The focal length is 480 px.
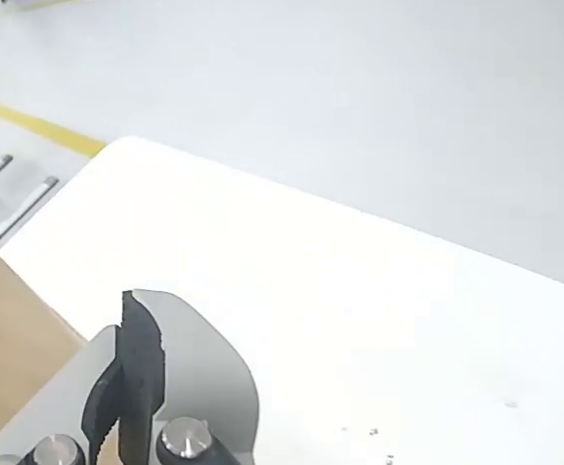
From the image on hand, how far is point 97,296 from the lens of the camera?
0.503 meters

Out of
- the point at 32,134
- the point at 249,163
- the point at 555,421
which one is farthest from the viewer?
the point at 32,134

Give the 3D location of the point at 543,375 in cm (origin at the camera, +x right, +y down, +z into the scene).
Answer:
(14.7, 8.2, 30.7)

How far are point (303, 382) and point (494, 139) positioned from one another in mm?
1141

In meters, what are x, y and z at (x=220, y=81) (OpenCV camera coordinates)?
(-0.263, -0.610, 2.082)

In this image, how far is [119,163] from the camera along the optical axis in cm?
69.0

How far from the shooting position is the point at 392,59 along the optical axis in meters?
1.722

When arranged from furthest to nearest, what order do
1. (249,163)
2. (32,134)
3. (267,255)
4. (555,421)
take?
(32,134) > (249,163) > (267,255) > (555,421)

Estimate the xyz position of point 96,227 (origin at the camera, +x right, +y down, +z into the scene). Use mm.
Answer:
(-241, -12, 601)

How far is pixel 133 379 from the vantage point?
0.327 feet

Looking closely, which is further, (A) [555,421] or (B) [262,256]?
(B) [262,256]

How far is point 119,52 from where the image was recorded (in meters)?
2.812

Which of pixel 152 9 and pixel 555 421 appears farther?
pixel 152 9

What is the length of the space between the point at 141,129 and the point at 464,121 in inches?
49.76

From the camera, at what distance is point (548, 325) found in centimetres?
32.7

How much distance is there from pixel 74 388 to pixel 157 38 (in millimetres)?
2896

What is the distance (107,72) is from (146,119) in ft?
2.588

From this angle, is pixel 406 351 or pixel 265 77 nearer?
pixel 406 351

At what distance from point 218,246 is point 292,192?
0.288 ft

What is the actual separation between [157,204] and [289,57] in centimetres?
153.3

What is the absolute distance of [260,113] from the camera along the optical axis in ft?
5.949

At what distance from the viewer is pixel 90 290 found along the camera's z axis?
1.695ft

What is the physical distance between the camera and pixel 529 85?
1430 mm
